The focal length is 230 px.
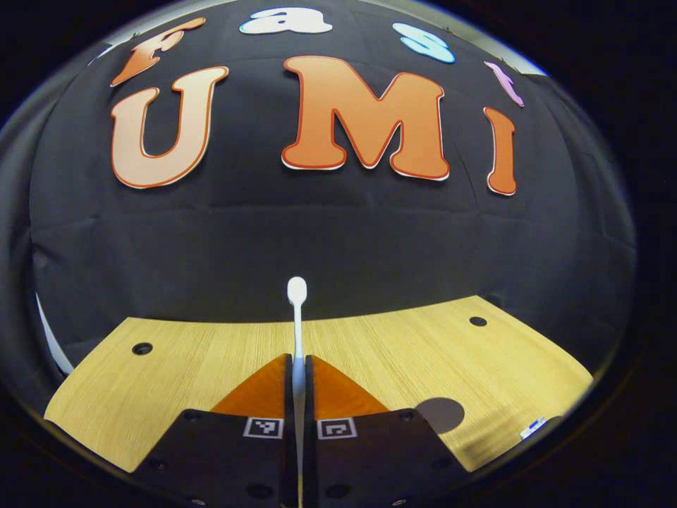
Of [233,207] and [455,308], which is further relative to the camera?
[455,308]

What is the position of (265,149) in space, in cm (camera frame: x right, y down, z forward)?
(-13.8, -24.3, 39.4)

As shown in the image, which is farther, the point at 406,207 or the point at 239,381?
the point at 406,207

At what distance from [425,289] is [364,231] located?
290 millimetres

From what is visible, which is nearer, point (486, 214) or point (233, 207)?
point (233, 207)

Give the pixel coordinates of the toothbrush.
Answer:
[297, 310]

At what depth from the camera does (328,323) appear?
1.855ft

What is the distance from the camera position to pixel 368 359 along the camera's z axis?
1.405ft

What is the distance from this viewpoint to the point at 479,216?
0.575 meters

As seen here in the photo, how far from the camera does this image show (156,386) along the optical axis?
0.247 meters

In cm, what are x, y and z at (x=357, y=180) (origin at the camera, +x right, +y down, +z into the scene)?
(4.4, -17.7, 45.8)

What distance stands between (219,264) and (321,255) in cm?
23.7

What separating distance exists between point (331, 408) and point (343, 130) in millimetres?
498

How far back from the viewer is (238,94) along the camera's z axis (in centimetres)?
32.8

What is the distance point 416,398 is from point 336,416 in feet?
1.139

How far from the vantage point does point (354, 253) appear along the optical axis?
1.724 ft

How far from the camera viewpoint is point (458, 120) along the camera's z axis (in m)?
0.432

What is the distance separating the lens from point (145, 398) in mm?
204
